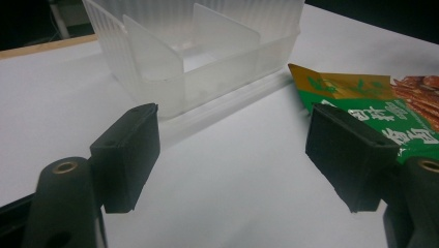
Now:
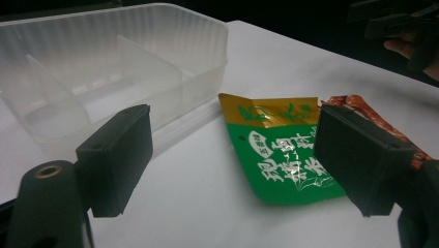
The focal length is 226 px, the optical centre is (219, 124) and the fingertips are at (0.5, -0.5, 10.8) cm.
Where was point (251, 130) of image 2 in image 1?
[322, 99]
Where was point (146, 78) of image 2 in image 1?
[218, 44]
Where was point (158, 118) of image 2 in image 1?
[232, 80]
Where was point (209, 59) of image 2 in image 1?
[279, 29]
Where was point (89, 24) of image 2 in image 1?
out of view
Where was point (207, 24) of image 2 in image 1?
out of view
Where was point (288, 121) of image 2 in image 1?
[359, 95]
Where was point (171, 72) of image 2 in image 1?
[248, 36]
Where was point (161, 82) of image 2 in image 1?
[234, 47]
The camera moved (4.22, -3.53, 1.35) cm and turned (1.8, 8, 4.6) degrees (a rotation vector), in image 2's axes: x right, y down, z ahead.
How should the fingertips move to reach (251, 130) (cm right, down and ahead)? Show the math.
Same point in image 1: (322, 99)
Lens distortion: small
With the camera's turn undone = (322, 99) rotated by (-1.8, -8, -4.6) degrees = (284, 101)
Disparity in x = 284 − 251 = 33 px
Pixels from centre = 284 − 219 = 65 px
Depth = (focal length × move right − pixels from centre × move ahead) / disparity = (226 × 4.22 − 65 × 1.35) / 33 = (953.72 − 87.75) / 33 = 865.97 / 33 = 26.2 cm
Right of the camera = (x − centre x) × depth / focal length = (251 − 219) × 26.2 / 226 = 3.7 cm
Down from the camera = (y − centre y) × depth / focal length = (130 − 124) × 26.2 / 226 = 0.7 cm
From the fingertips = (right, down, depth) − fingertips = (3.7, 0.7, 26.2) − (0.5, -0.5, 10.8) = (3.2, 1.2, 15.4) cm
Would closing now pinch that exact spot? no
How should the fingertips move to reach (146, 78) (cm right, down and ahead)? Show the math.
Same point in image 1: (218, 44)
Lens distortion: small
With the camera's turn undone = (218, 44) rotated by (-1.8, -8, -4.6) degrees = (180, 53)
Disparity in x = 180 − 146 = 34 px
Pixels from centre = 180 − 219 = -39 px
Depth = (focal length × move right − pixels from centre × move ahead) / disparity = (226 × 4.22 − (-39) × 1.35) / 34 = (953.72 − (-52.65)) / 34 = 1006.37 / 34 = 29.6 cm
Right of the camera = (x − centre x) × depth / focal length = (146 − 219) × 29.6 / 226 = -9.6 cm
Down from the camera = (y − centre y) × depth / focal length = (78 − 124) × 29.6 / 226 = -6.0 cm
From the fingertips = (right, down, depth) − fingertips = (-9.6, -6.0, 29.6) − (0.5, -0.5, 10.8) = (-10.1, -5.5, 18.8) cm
Would closing now pinch that exact spot? no
